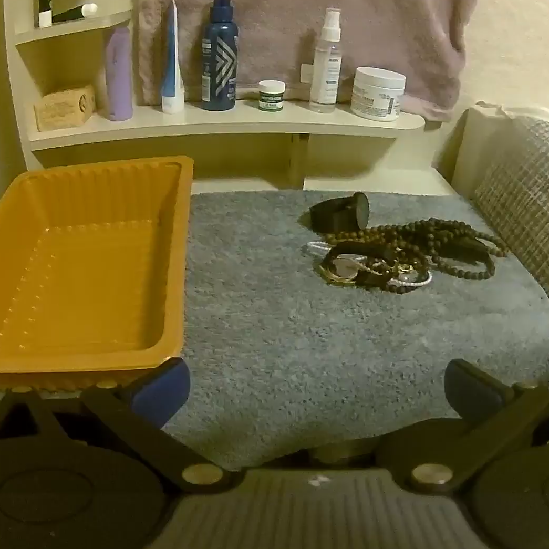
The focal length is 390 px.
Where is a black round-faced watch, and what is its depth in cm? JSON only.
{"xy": [344, 212], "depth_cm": 40.9}
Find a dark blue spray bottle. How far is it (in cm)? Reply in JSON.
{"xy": [220, 52], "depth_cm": 37.8}
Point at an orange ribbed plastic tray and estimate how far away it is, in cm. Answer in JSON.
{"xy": [171, 270], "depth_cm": 25.6}
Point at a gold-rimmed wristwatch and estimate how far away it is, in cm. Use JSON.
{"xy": [341, 267], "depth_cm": 37.5}
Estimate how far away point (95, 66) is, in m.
0.389
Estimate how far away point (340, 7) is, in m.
0.401
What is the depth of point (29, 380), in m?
0.191
